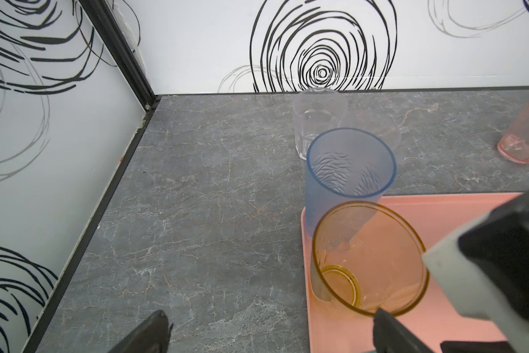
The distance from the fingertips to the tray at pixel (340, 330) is twenty-one centimetres.
